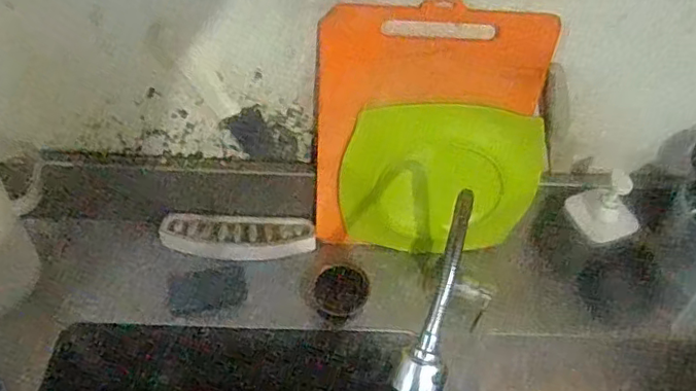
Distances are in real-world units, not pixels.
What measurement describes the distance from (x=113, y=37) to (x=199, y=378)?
1.396ft

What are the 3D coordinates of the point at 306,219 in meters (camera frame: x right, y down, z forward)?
(-0.060, 0.035, 0.859)

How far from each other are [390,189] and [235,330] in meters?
0.273

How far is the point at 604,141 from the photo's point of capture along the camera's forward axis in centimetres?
78.9

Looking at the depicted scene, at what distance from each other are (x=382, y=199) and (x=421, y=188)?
53 mm

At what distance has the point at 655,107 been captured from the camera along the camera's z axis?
0.760 m

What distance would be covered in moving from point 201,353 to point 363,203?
0.285 metres

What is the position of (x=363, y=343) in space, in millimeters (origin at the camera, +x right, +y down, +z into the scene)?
(21, 191, 777)

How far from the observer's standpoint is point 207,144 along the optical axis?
0.793 m

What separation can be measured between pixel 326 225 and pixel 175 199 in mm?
216

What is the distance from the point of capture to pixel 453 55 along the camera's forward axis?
0.674 meters

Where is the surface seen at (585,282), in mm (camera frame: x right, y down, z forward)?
(325, 119, 823)

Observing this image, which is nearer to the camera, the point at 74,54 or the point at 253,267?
the point at 74,54

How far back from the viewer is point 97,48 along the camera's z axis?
2.292 ft

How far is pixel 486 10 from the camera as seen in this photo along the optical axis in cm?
63.9

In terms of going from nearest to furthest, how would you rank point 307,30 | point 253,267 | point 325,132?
point 307,30
point 325,132
point 253,267

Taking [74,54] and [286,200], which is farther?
[286,200]

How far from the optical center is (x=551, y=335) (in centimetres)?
82.2

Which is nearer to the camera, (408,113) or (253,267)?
(408,113)

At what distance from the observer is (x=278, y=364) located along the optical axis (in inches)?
30.53

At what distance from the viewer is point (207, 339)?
2.545ft

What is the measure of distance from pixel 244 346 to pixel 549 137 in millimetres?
473

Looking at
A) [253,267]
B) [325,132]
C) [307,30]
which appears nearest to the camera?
[307,30]
